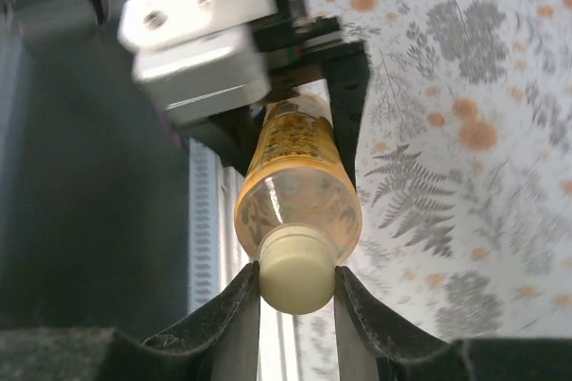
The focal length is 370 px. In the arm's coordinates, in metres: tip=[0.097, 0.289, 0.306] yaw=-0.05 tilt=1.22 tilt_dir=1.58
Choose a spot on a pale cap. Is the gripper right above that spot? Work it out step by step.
Pale cap: at (295, 273)
Where the gripper would land: (299, 272)
Gap right in the picture: about 0.002 m
Gap up in the picture: about -0.005 m
Picture right, in the arm's axes = (cos(yaw), sin(yaw)) = (cos(-0.05), sin(-0.05)) = (0.999, -0.050)
Picture up, in the arm's axes = (-sin(yaw), cos(yaw)) = (0.050, 0.999)
Move = gap right * picture right + gap up * picture up = 0.002 * (0.999, -0.050) + (-0.005) * (0.050, 0.999) = (0.002, -0.005) m
Target = tip + move = (0.097, 0.289) + (0.002, -0.005) = (0.099, 0.284) m
Length of the move = sqrt(0.002^2 + (-0.005)^2) = 0.005 m
Lined up (within 0.02 m)? 0.005 < 0.02, so yes
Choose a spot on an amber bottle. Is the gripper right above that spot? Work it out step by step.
Amber bottle: at (297, 189)
Where the gripper would land: (299, 272)
Gap right in the picture: about 0.000 m
Gap up in the picture: about 0.035 m
Picture right, in the arm's axes = (cos(yaw), sin(yaw)) = (cos(-0.05), sin(-0.05)) = (0.999, -0.050)
Picture up, in the arm's axes = (-sin(yaw), cos(yaw)) = (0.050, 0.999)
Move = gap right * picture right + gap up * picture up = 0.000 * (0.999, -0.050) + 0.035 * (0.050, 0.999) = (0.002, 0.035) m
Target = tip + move = (0.097, 0.289) + (0.002, 0.035) = (0.099, 0.324) m
Length of the move = sqrt(0.002^2 + 0.035^2) = 0.035 m
Lined up (within 0.02 m)? 0.035 >= 0.02, so no
